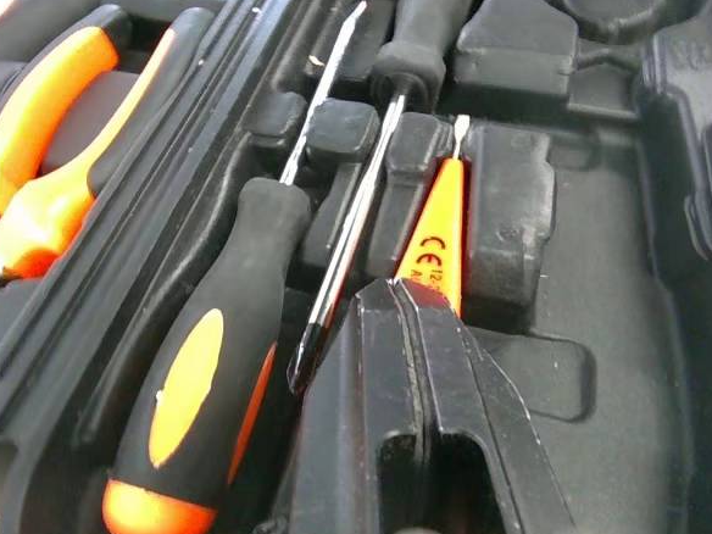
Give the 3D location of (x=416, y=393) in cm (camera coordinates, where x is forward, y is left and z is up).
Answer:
(7.4, -0.9, -1.9)

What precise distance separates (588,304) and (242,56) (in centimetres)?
11.9

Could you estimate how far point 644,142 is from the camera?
141 mm

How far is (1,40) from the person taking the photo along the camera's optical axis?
15.3 cm

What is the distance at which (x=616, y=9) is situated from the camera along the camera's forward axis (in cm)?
16.4

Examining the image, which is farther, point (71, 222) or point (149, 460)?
point (71, 222)

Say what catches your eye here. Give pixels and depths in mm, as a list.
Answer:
- black tool case (598,378): 113 mm

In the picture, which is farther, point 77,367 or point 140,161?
point 140,161

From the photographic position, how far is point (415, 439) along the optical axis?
0.202ft

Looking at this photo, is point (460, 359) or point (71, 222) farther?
point (71, 222)

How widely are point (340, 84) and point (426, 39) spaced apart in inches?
1.15

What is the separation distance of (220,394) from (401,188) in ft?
0.22

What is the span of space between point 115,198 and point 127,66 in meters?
0.07

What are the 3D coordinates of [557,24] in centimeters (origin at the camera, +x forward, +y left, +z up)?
(15.3, -6.4, 7.6)

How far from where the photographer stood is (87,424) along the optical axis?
3.64 inches

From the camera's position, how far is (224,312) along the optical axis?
10.1 centimetres

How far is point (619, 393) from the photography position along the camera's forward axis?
0.11 meters

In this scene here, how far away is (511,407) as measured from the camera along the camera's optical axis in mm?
80
